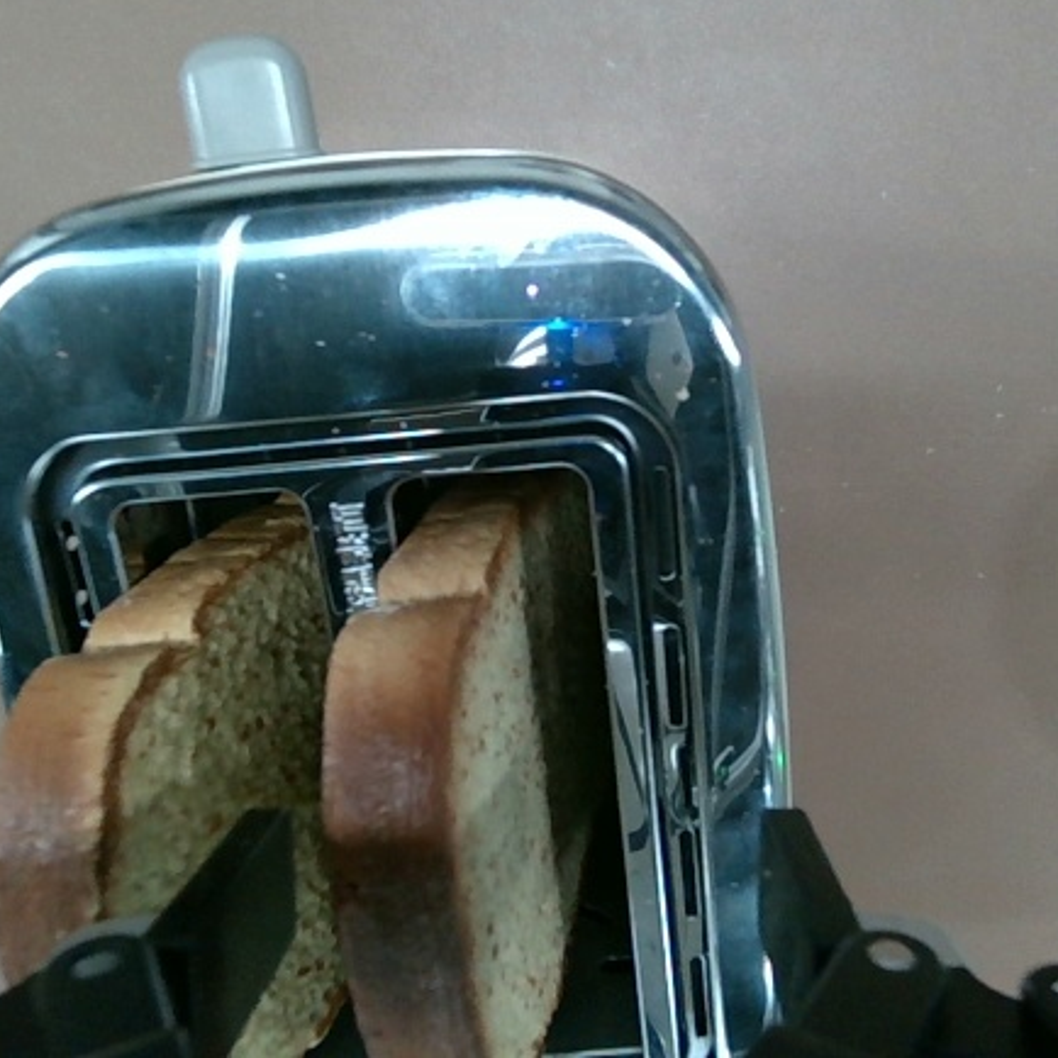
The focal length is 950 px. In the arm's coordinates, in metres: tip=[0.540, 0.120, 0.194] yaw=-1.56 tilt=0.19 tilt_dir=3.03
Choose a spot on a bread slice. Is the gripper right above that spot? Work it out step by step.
Bread slice: pixel (142, 742)
Going straight down, the gripper lands at: (526, 840)
Offset right in the picture ≈ -0.060 m
Offset up in the picture ≈ 0.026 m
Picture right, in the arm's axes = (cos(yaw), sin(yaw)) = (cos(-1.56), sin(-1.56)) = (0.011, -1.000)
Picture up, in the arm's axes = (-sin(yaw), cos(yaw)) = (1.000, 0.011)
Move = offset right × picture right + offset up × picture up = -0.060 × (0.011, -1.000) + 0.026 × (1.000, 0.011) = (0.025, 0.060) m
New position = tip + move = (0.540, 0.120) + (0.025, 0.060) = (0.565, 0.180) m
Distance to move = √(0.025² + 0.060²) = 0.065 m
Lined up (within 0.02 m)? 0.065 ≥ 0.02, so no
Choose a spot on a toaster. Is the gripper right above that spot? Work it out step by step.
Toaster: pixel (342, 332)
Going straight down, the gripper lands at: (526, 840)
Offset right in the picture ≈ -0.030 m
Offset up in the picture ≈ 0.086 m
Picture right, in the arm's axes = (cos(yaw), sin(yaw)) = (cos(-1.56), sin(-1.56)) = (0.011, -1.000)
Picture up, in the arm's axes = (-sin(yaw), cos(yaw)) = (1.000, 0.011)
Move = offset right × picture right + offset up × picture up = -0.030 × (0.011, -1.000) + 0.086 × (1.000, 0.011) = (0.086, 0.031) m
New position = tip + move = (0.540, 0.120) + (0.086, 0.031) = (0.626, 0.151) m
Distance to move = √(0.086² + 0.031²) = 0.091 m
Lined up (within 0.02 m)? 0.091 ≥ 0.02, so no
